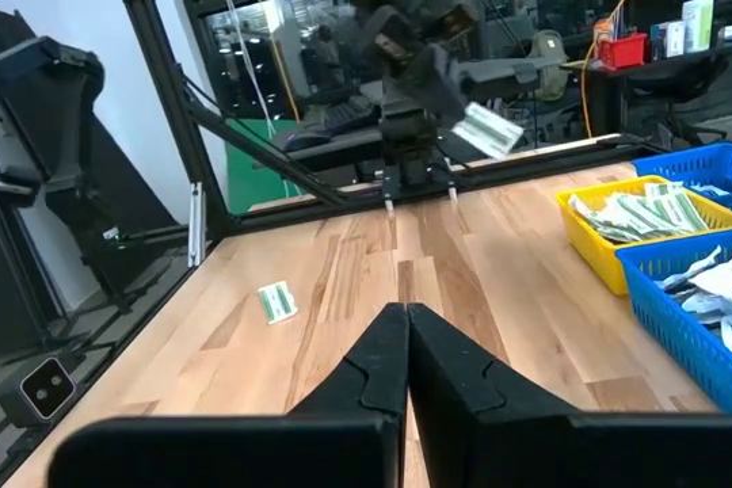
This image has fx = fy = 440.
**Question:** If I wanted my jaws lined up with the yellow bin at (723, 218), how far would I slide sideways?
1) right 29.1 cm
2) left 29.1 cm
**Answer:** 1) right 29.1 cm

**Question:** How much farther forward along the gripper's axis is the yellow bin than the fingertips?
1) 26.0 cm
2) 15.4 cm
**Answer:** 1) 26.0 cm

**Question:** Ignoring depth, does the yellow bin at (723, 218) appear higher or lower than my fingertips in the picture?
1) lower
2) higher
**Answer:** 2) higher

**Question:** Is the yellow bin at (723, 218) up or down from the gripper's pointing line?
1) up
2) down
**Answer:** 2) down

